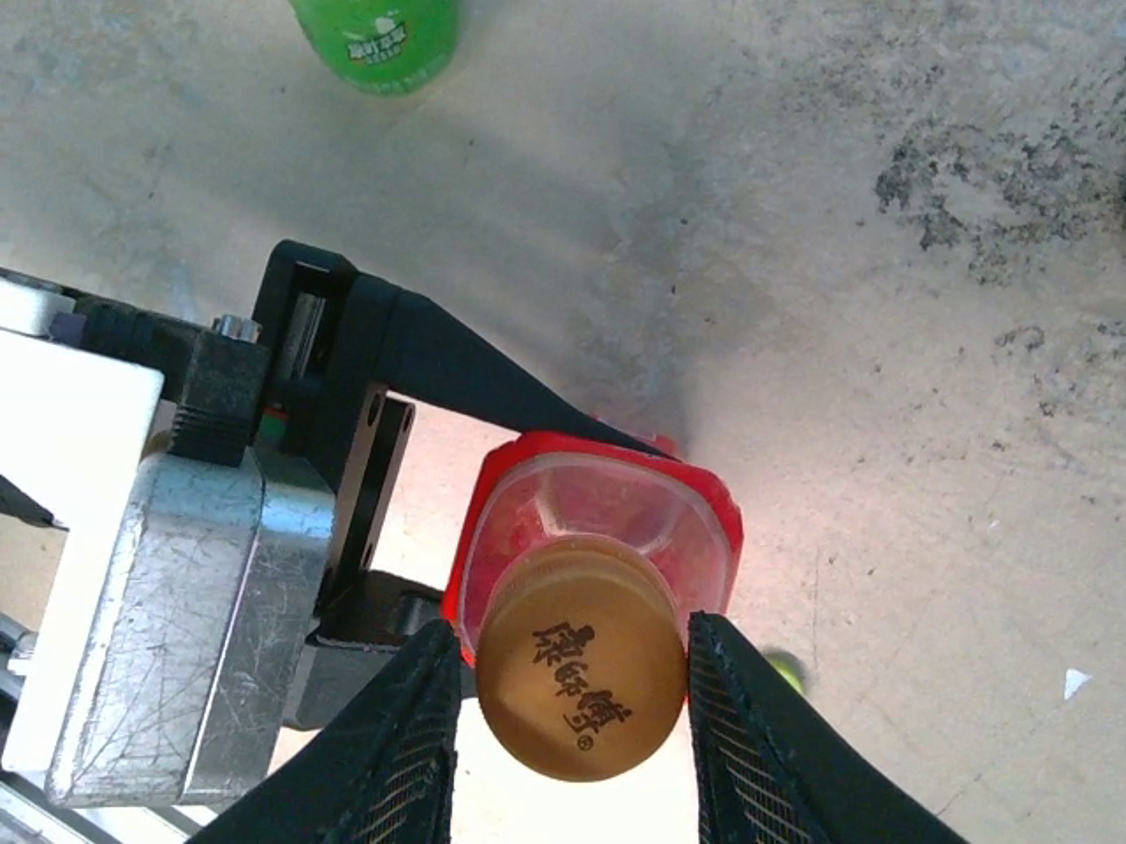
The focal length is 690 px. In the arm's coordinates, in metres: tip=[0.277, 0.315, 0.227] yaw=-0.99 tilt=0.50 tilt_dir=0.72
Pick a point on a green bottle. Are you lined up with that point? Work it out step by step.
Green bottle: at (384, 44)
Spot straight below the gripper: (573, 652)
Gap right in the image ~ -0.089 m
Gap up in the image ~ 0.187 m
Image right, in the arm's axes = (cos(yaw), sin(yaw)) = (cos(-0.99), sin(-0.99)) = (0.549, -0.836)
Image up, in the arm's axes = (-sin(yaw), cos(yaw)) = (0.836, 0.549)
Move = gap right * image right + gap up * image up = -0.089 * (0.549, -0.836) + 0.187 * (0.836, 0.549) = (0.107, 0.177) m
Target = tip + move = (0.277, 0.315) + (0.107, 0.177) = (0.384, 0.492) m
Length of the move = sqrt(0.107**2 + 0.177**2) = 0.207 m
Lined up (within 0.02 m)? 0.207 >= 0.02, so no
